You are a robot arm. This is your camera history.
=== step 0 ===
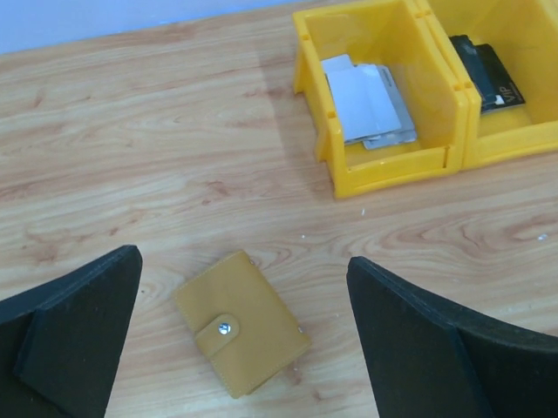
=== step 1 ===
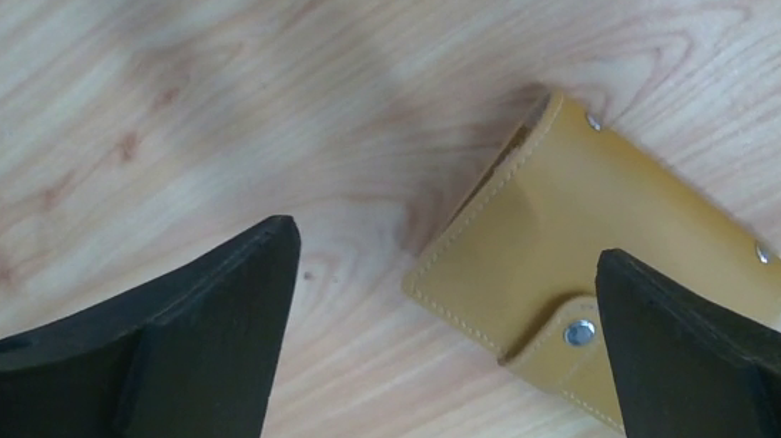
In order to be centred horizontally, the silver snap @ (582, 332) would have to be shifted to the left.
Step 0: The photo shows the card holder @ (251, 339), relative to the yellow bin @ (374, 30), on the left.
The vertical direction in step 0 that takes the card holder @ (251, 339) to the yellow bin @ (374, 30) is up.
